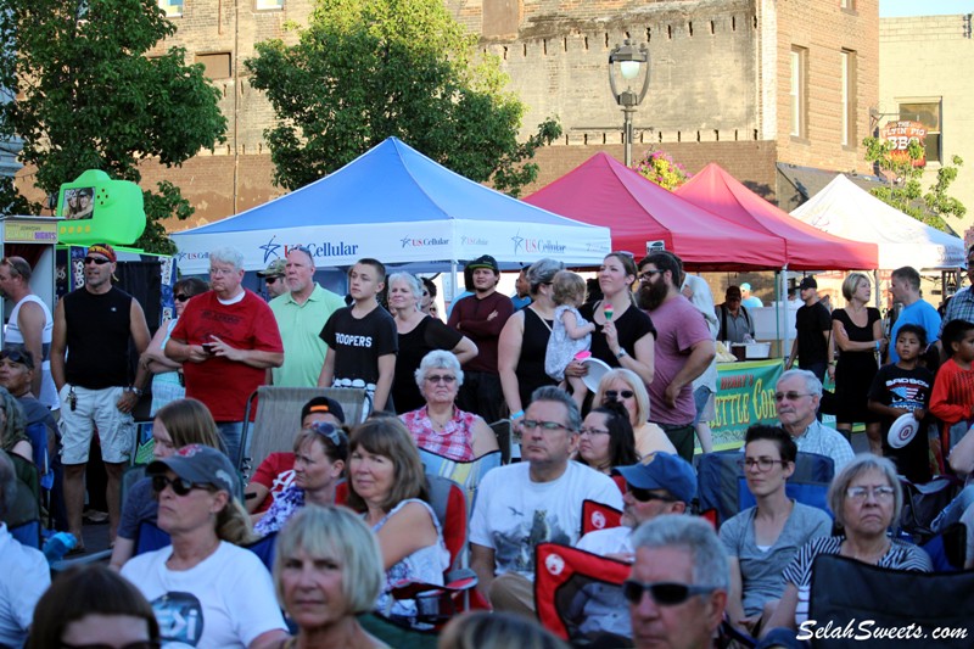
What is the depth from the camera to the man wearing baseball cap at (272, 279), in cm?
1110.9
